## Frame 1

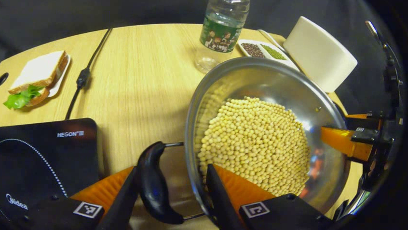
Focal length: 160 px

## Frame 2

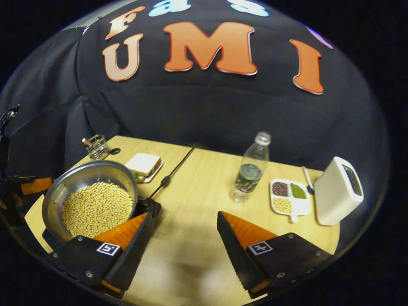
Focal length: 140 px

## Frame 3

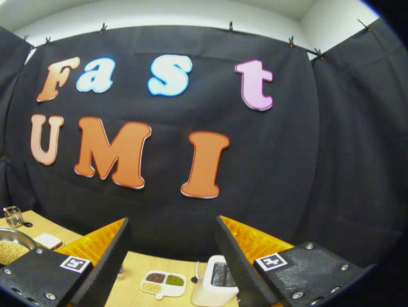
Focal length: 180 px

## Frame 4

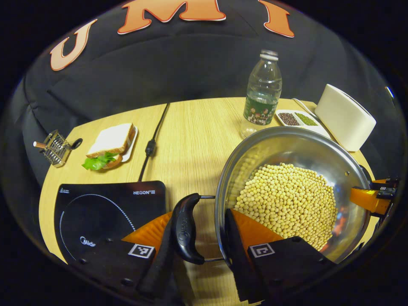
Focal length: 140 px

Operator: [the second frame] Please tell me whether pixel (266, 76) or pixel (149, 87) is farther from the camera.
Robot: pixel (149, 87)
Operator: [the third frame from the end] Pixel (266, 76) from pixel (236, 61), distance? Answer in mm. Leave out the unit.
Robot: 117
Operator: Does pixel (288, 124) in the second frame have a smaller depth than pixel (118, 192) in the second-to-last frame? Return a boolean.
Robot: true
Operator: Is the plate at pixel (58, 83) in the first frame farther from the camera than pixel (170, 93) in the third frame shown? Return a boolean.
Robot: false
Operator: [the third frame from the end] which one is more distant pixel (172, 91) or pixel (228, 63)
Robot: pixel (172, 91)
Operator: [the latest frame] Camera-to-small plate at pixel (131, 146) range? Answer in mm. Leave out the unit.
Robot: 281
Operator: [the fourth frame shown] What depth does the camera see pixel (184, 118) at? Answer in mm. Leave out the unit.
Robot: 369
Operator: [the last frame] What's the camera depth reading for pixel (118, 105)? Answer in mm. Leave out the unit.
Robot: 444
